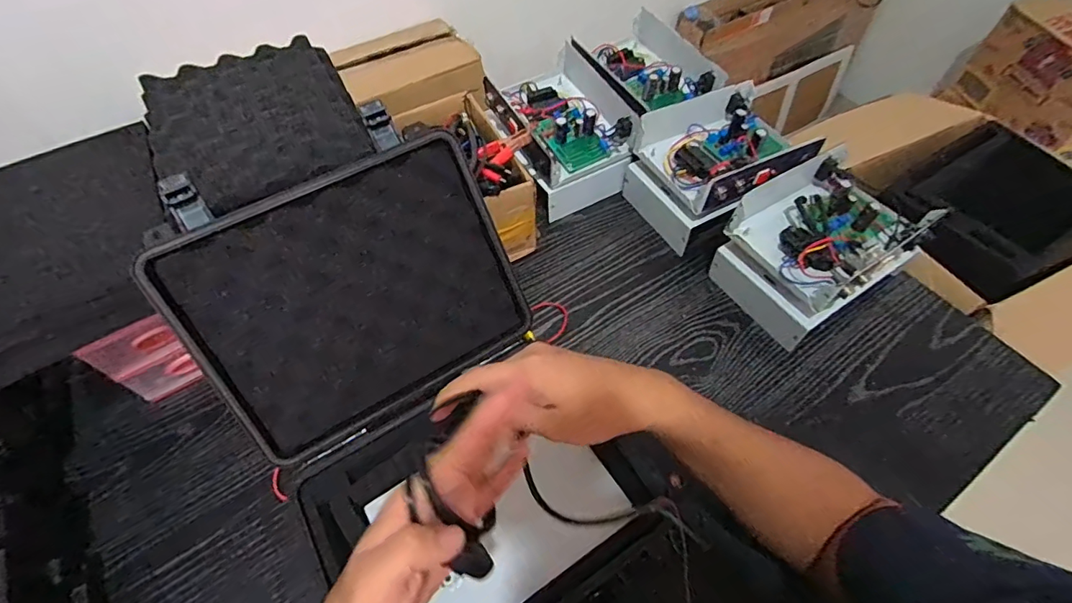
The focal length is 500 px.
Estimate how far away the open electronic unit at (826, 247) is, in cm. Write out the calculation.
Edge pixels: (844, 146), (714, 282)
Real size ≈ 23.8 cm
Apparent size = √((844 − 714)² + (282 − 146)²) = 188 px
Depth = focal length × real size / apparent size = 500 × 23.8 / 188 = 63.3 cm
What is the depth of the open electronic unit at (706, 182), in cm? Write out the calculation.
Edge pixels: (683, 255), (823, 137)
Real size ≈ 25.7 cm
Apparent size = √((823 − 683)² + (255 − 137)²) = 183 px
Depth = focal length × real size / apparent size = 500 × 25.7 / 183 = 70.2 cm
